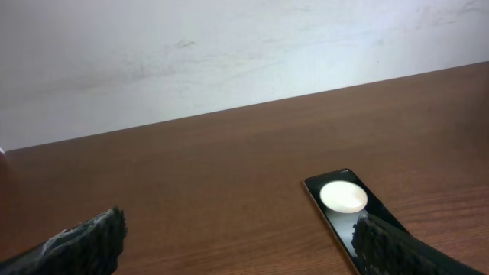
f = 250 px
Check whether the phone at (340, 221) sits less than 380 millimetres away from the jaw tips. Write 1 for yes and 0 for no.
1

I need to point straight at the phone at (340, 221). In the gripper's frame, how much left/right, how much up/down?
111 millimetres right / 140 millimetres down

